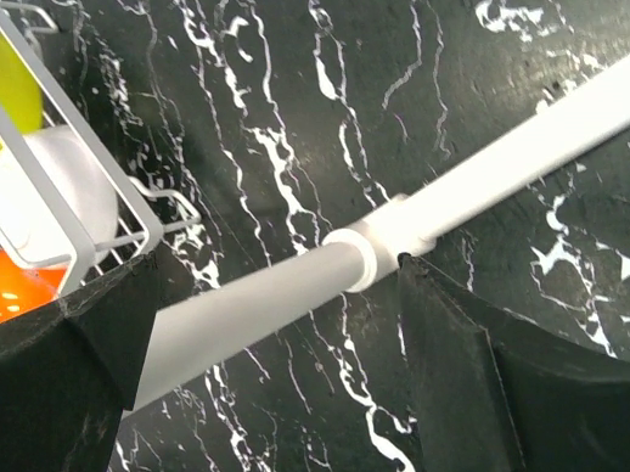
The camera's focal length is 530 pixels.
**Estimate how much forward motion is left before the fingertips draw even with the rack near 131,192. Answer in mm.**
159 millimetres

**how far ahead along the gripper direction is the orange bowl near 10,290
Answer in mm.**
131 millimetres

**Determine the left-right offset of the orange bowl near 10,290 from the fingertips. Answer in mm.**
217 millimetres to the left

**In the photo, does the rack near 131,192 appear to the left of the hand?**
yep

